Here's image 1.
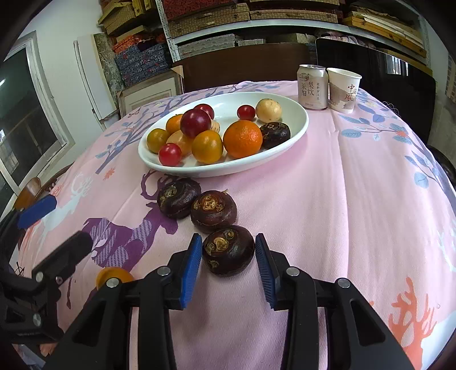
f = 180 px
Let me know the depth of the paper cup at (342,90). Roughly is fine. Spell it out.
Twenty-three centimetres
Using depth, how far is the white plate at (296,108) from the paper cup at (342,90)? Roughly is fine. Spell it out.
Twelve centimetres
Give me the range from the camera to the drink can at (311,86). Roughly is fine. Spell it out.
Twenty-six centimetres
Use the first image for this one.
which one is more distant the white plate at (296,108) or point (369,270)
The white plate at (296,108)
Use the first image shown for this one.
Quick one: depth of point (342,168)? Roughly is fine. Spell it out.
Seventeen centimetres
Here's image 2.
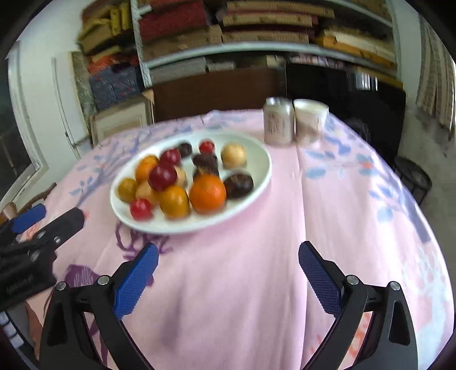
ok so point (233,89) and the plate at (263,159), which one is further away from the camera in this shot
Point (233,89)
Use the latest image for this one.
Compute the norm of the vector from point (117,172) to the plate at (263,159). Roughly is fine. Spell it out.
Thirty-two centimetres
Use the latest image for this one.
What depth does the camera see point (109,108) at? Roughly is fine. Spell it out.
One hundred two centimetres
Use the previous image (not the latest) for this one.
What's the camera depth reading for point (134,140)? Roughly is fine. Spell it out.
Thirty-four centimetres
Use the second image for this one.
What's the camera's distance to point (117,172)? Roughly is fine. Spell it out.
Thirty-four centimetres
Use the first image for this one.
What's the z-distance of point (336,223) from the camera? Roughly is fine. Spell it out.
Thirteen centimetres
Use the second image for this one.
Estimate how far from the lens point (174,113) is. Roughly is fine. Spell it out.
One hundred four centimetres
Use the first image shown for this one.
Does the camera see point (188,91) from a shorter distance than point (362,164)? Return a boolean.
False
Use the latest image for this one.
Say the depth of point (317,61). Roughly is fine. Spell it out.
Seventy-six centimetres
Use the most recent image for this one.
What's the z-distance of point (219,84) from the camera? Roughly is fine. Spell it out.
Ninety-three centimetres
